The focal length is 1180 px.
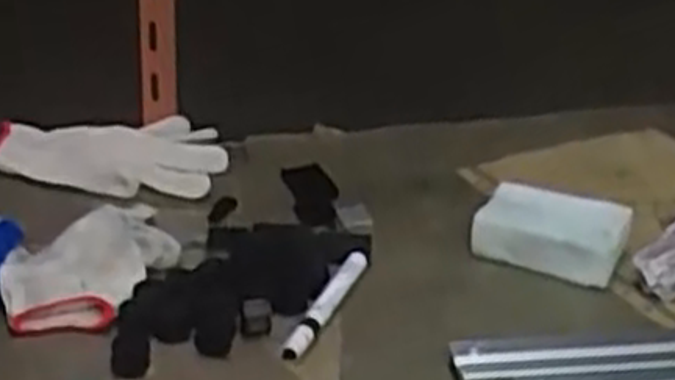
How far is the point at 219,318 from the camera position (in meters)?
0.89

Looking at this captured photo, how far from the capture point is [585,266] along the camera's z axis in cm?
95.3

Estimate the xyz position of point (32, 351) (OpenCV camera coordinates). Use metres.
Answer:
(-0.225, 0.118, 0.853)

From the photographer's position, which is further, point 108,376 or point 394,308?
point 394,308

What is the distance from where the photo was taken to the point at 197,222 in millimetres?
1010

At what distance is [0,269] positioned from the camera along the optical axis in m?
0.89

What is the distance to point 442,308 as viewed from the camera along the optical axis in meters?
0.92

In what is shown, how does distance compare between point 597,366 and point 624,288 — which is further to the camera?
point 624,288

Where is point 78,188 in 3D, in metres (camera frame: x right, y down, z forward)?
(-0.236, -0.002, 1.068)

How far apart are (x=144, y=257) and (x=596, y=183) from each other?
0.45 metres

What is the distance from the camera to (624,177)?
45.60 inches

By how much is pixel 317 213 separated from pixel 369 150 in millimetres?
92

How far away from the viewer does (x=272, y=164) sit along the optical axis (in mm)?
1097

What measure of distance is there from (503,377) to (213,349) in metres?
0.21

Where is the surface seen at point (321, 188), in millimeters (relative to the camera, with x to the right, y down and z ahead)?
(-15, -1, 1071)

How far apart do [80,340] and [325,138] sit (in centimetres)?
37.5

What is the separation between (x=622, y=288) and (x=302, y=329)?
25.9 cm

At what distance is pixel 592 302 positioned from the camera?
94.1 centimetres

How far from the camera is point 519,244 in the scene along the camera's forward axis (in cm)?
97.2

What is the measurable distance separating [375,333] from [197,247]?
17.3 centimetres
